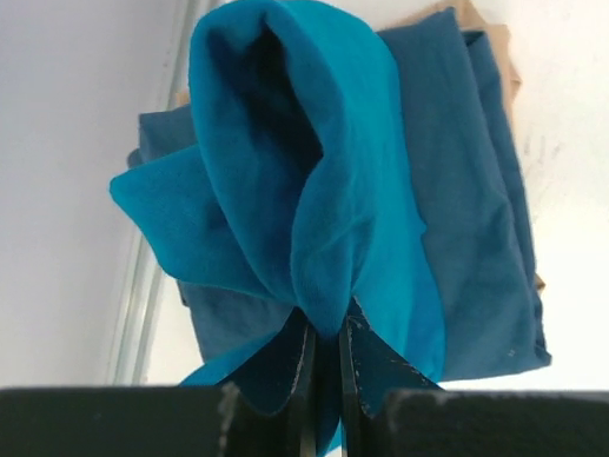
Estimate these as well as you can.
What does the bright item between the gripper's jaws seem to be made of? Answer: Soft fabric
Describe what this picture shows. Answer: A dark gripper holds a bunched teal cloth above folded dark blue-grey and tan fabrics on a white surface.
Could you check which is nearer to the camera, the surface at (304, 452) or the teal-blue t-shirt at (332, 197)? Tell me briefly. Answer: The surface at (304, 452), I think.
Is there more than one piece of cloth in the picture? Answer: Yes, there are several pieces of cloth stacked together.
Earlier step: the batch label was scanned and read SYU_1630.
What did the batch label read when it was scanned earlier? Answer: SYU_1630
